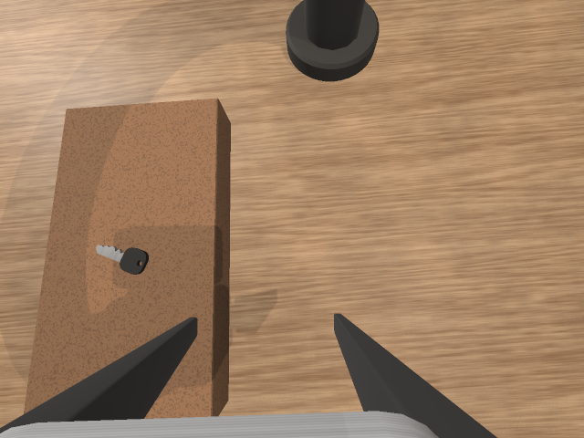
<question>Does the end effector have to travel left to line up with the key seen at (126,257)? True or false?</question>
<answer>True</answer>
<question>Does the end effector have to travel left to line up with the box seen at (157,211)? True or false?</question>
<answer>True</answer>
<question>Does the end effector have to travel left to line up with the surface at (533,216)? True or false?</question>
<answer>False</answer>
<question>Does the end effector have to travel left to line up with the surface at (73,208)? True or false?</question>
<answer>True</answer>
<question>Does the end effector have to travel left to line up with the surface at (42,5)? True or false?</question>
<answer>True</answer>
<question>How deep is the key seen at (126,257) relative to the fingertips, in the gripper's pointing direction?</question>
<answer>79 mm</answer>
